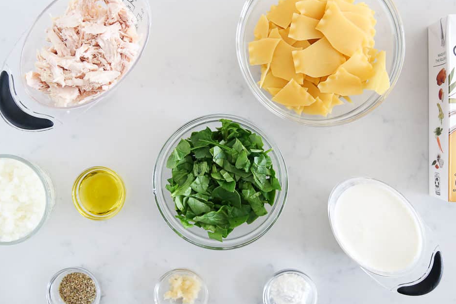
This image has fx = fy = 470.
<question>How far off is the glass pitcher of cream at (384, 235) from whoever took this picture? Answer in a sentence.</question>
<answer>Relative to the camera, the glass pitcher of cream at (384, 235) sits at a depth of 47.7cm.</answer>
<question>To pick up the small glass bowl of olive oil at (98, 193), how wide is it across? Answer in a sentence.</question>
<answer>To grasp the small glass bowl of olive oil at (98, 193), the gripper must open about 5.8cm.</answer>
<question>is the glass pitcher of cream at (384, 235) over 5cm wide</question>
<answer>Yes</answer>
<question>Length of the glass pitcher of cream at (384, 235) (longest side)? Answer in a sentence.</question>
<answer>Based on the photo, the length of the glass pitcher of cream at (384, 235) is estimated at 14.4cm.</answer>
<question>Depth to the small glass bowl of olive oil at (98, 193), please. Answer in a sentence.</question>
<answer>The distance from the camera to the small glass bowl of olive oil at (98, 193) is 50.6cm.</answer>
